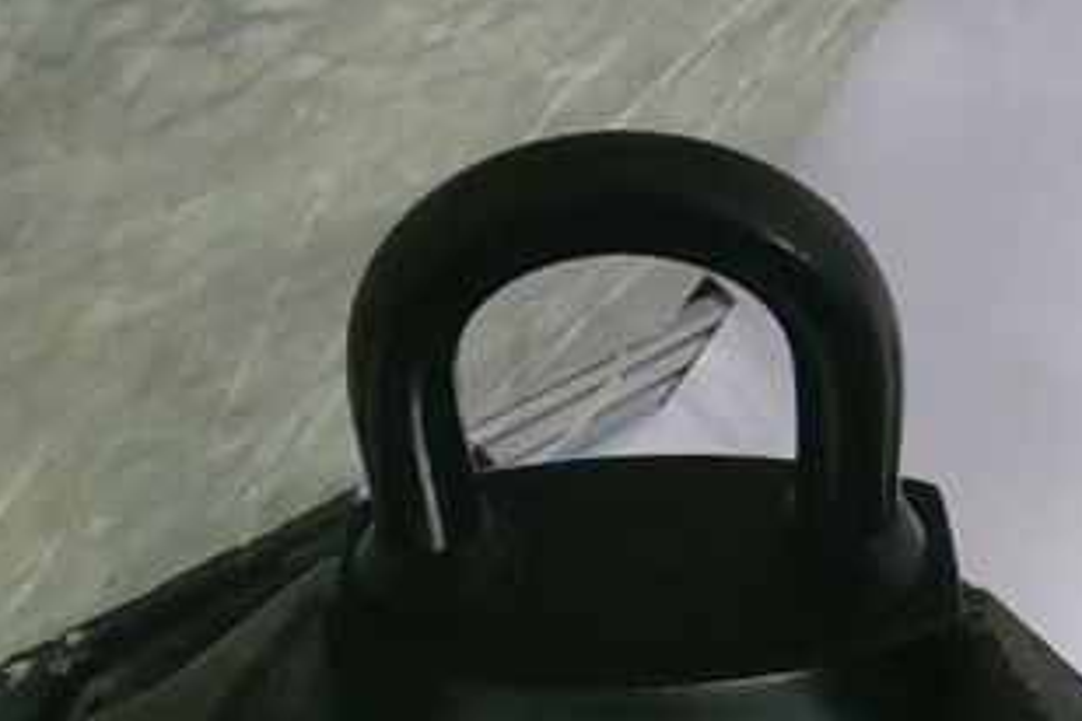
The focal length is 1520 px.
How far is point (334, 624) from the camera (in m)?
0.125
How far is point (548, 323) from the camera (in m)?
0.541
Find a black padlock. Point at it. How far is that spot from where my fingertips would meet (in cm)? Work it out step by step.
Where the fingertips would meet: pixel (673, 604), depth ≈ 14.9 cm
Black padlock: pixel (642, 635), depth ≈ 12.0 cm
Ahead = object depth − fingertip depth = 12.0 − 14.9 = -2.9 cm
Right of the fingertips ≈ -0.1 cm
Down from the fingertips ≈ -0.1 cm
Total distance = √(ahead² + right² + down²) = √((-2.9)² + (-0.1)² + (-0.1)²) = 2.9 cm
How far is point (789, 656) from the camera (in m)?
0.119
